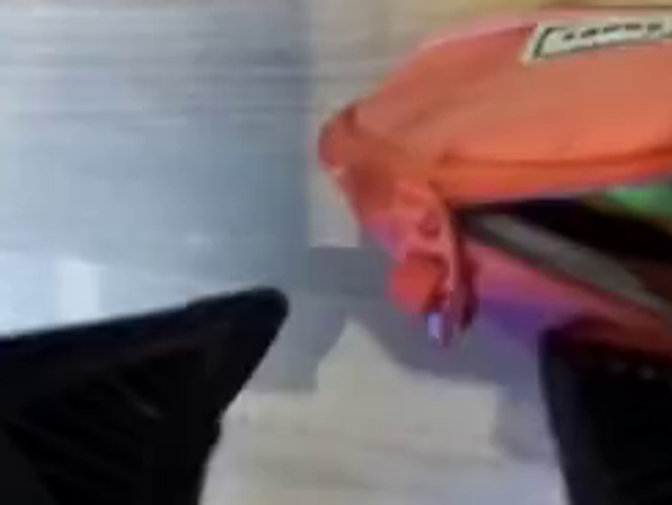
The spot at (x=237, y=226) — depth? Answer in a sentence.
The spot at (x=237, y=226) sits about 12.5in away.
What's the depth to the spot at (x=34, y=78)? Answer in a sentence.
It's 13.1in away.
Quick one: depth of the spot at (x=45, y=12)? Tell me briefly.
Around 12.9in.
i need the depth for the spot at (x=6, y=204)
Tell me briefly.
Roughly 13.7in from the viewpoint.
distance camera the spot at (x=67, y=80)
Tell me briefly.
Roughly 13.0in from the viewpoint.
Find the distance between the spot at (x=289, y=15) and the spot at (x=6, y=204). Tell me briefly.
4.9in or so.
